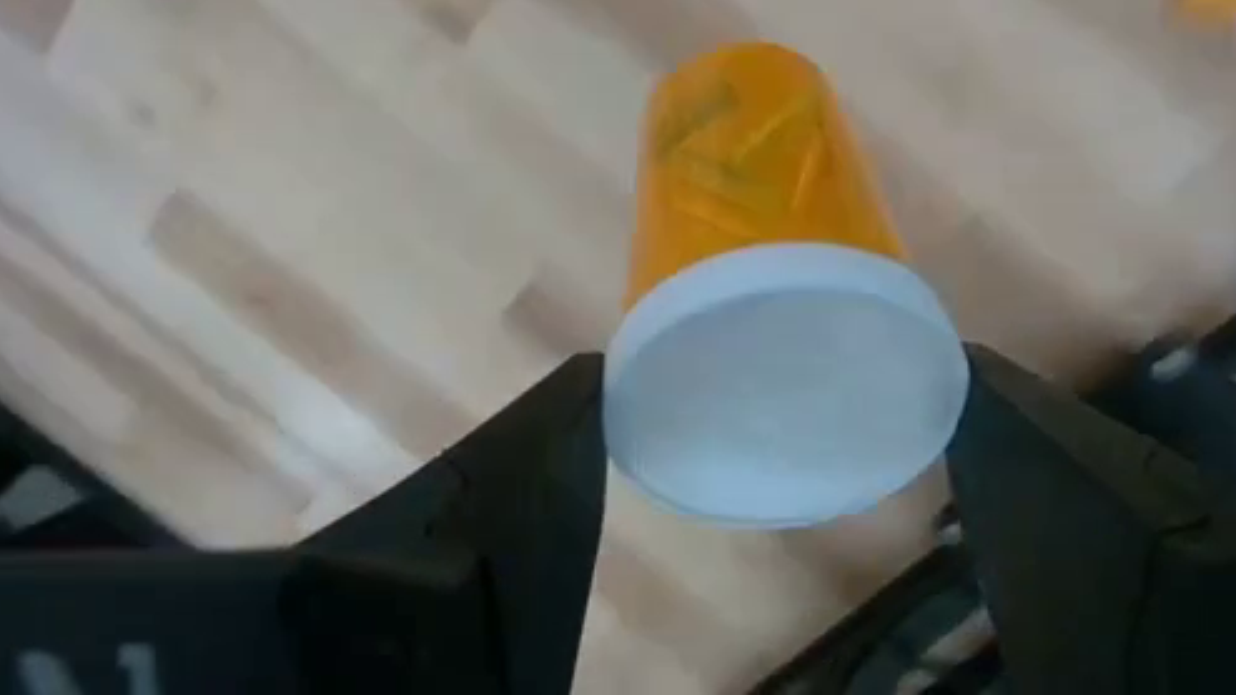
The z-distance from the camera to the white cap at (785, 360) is 9.4 centimeters.
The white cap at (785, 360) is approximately 4.2 centimeters in width.
